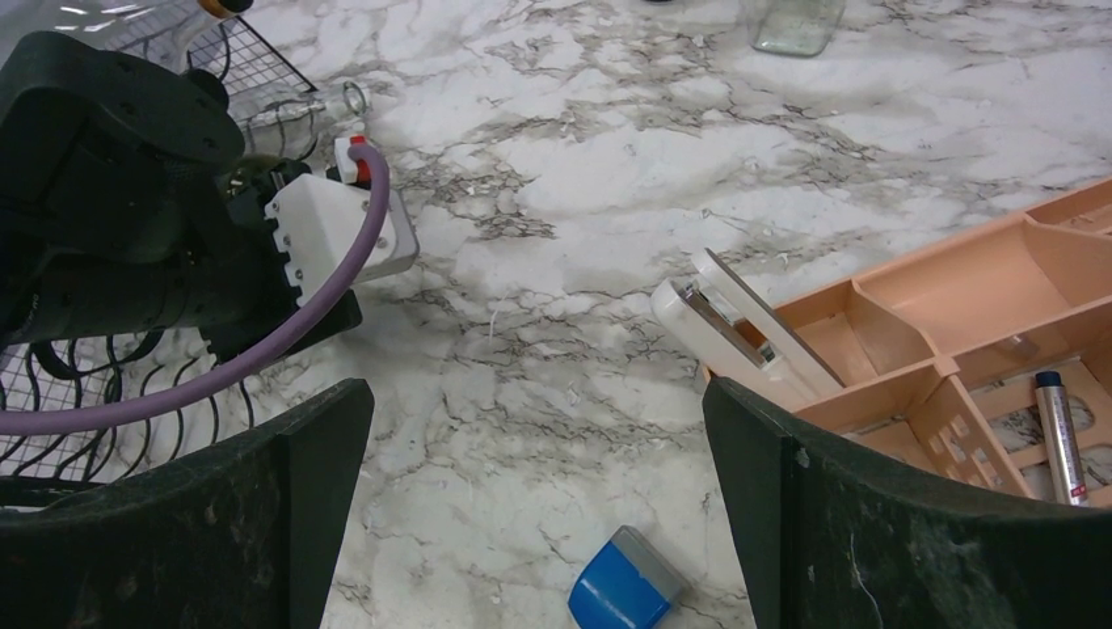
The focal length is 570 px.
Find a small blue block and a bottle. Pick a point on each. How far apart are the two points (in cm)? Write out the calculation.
Small blue block: pixel (627, 590), depth: about 27.9 cm
Bottle: pixel (794, 25), depth: about 39.8 cm
Offset across the image: about 36.5 cm
Depth offset = 39.8 - 27.9 = 11.9 cm
Distance = sqrt(offset across the image^2 + depth offset^2) = sqrt(36.5^2 + 11.9^2) = 38.4 cm
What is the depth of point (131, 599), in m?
0.07
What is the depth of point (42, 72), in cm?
18.3
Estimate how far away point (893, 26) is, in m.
0.37
